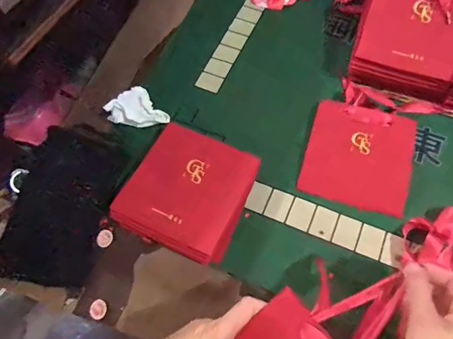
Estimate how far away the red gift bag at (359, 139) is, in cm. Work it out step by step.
Edges: (380, 91), (347, 204)
Actual span ≈ 16.5 cm
Span in the image = √((380 - 347)² + (204 - 91)²) = 118 px
Focal length ≈ 380 px
Depth = focal length · actual span / span in the image = 380 · 16.5 / 118 = 53.1 cm
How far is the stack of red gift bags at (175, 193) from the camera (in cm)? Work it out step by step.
Edges: (119, 190), (230, 240)
Actual span ≈ 15.6 cm
Span in the image = √((230 - 119)² + (240 - 190)²) = 122 px
Depth = focal length · actual span / span in the image = 380 · 15.6 / 122 = 48.6 cm
